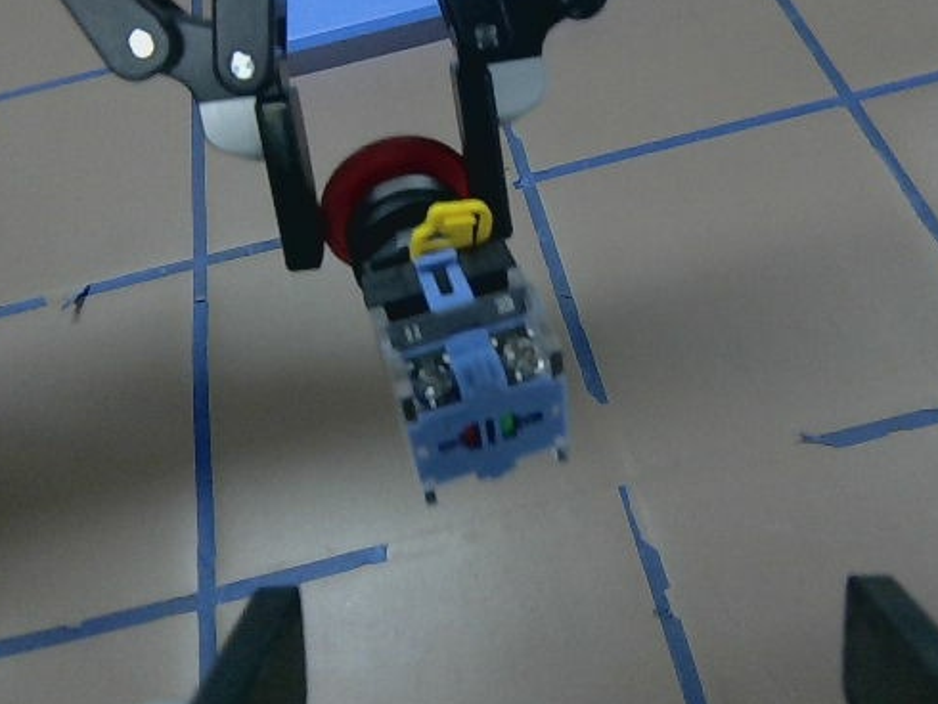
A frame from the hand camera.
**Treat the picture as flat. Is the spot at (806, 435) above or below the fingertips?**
The spot at (806, 435) appears above the fingertips in the picture.

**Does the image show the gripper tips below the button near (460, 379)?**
Yep.

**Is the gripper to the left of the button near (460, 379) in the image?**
nope

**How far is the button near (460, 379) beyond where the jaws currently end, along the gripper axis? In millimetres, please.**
The button near (460, 379) is 23 millimetres ahead.

